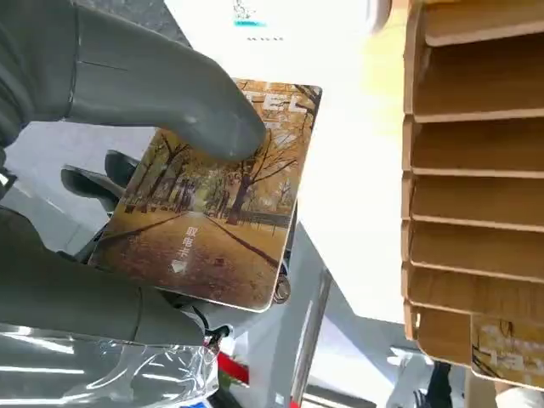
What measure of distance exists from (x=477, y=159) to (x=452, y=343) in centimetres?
11.0

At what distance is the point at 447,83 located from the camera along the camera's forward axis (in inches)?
6.46

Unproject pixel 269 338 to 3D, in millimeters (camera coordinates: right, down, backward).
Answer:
(-13, 514, -1394)

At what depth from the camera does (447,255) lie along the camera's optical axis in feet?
0.61

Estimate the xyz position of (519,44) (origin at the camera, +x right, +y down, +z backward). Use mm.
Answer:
(109, -70, -165)

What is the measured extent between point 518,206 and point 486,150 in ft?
0.09

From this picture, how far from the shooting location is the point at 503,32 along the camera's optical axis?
132 mm

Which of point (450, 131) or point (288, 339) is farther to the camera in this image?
point (288, 339)

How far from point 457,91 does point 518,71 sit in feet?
0.08

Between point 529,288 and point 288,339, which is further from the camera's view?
point 288,339

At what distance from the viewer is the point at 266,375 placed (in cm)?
131.6

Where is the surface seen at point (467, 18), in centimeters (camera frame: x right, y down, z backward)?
(7.3, -6.9, -13.9)

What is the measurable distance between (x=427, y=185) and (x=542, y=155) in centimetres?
4.8

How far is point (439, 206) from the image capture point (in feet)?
0.57

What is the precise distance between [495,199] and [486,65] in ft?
0.19

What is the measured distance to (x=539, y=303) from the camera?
0.18 meters

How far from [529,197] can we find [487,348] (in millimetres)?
71

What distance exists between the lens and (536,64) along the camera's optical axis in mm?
155

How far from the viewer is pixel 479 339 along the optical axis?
17.7 cm

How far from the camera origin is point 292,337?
1461 mm
